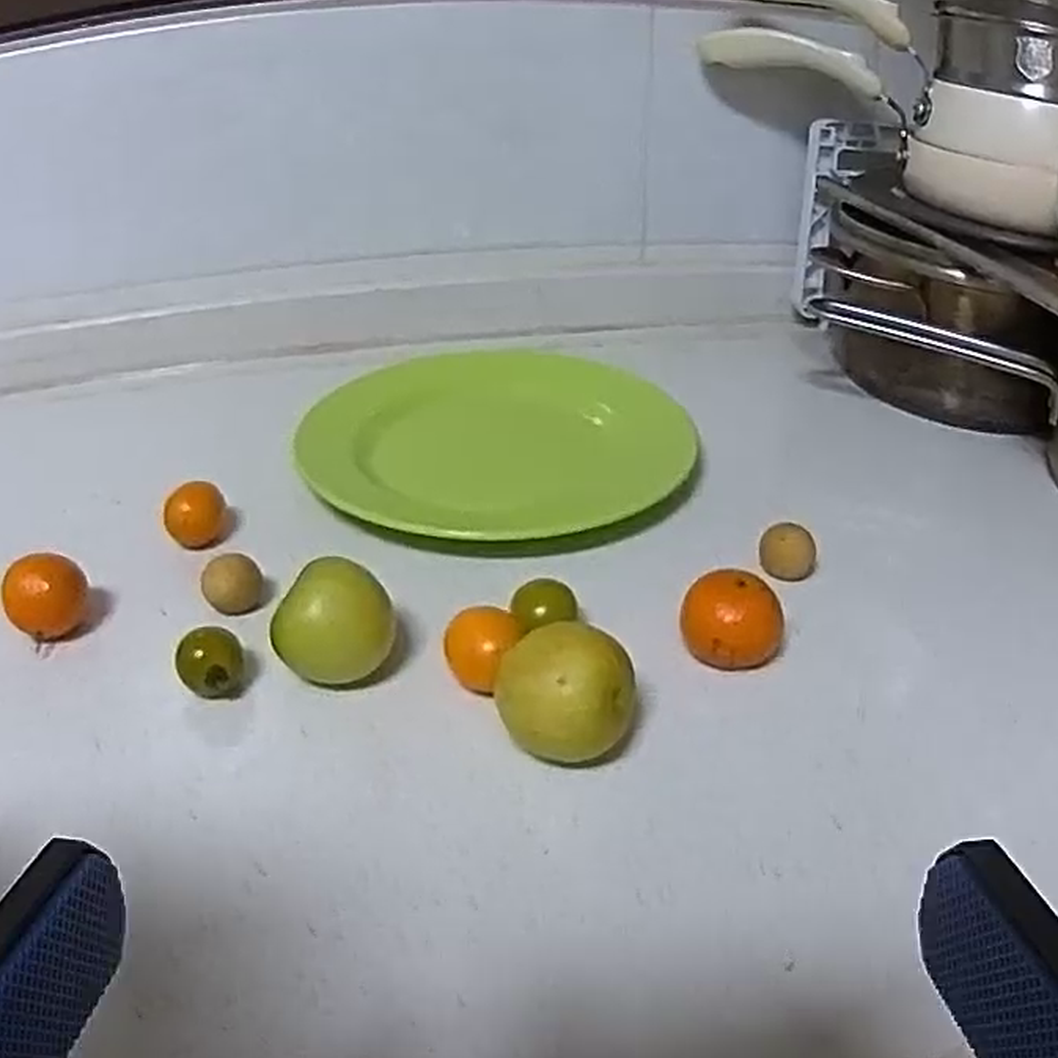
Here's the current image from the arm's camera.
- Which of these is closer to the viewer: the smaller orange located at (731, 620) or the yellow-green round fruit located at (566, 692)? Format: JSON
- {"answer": "yellow-green round fruit"}
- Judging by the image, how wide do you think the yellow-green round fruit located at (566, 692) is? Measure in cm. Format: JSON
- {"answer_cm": 5.0}
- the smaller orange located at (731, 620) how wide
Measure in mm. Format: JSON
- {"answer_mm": 42}
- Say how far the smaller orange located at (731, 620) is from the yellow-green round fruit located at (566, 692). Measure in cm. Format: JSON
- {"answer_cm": 8.8}
